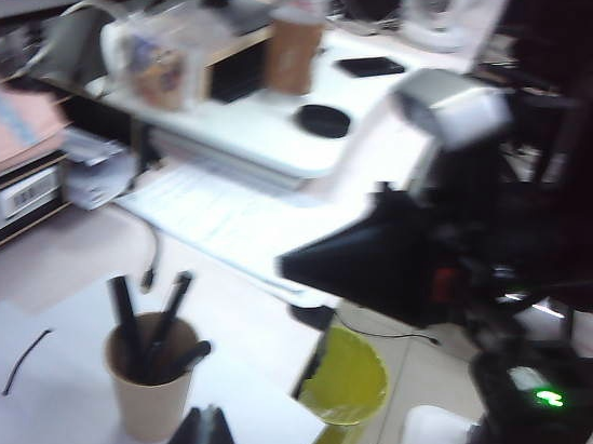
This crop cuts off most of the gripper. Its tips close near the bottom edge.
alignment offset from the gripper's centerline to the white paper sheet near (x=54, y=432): 16.3 centimeters to the left, then 27.4 centimeters down
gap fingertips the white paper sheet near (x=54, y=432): 38.4 centimeters
